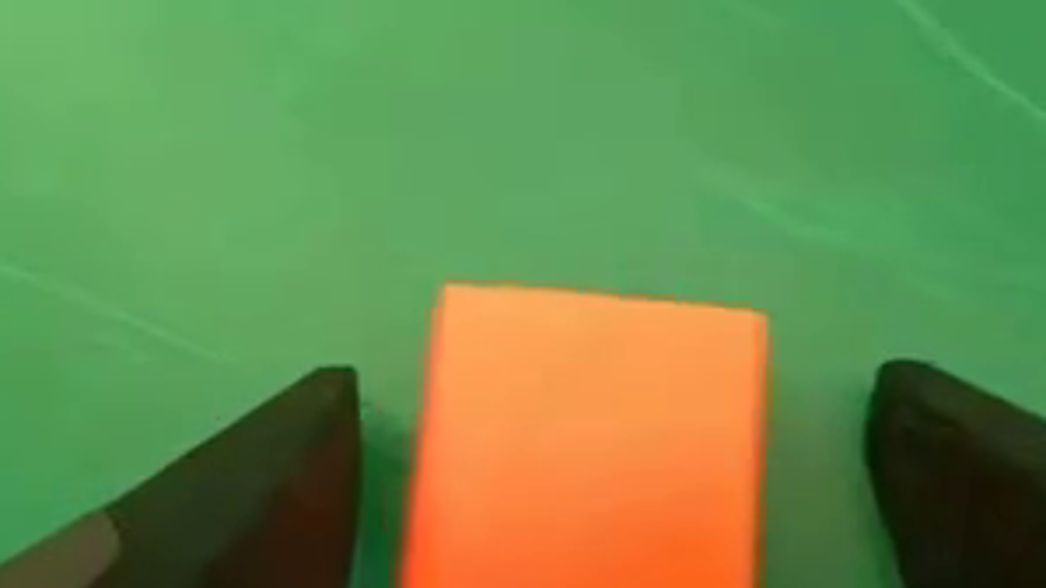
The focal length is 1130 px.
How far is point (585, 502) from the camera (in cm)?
9.0
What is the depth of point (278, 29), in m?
0.129
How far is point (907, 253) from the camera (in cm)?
11.5
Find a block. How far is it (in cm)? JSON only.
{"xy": [589, 442], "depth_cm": 9.0}
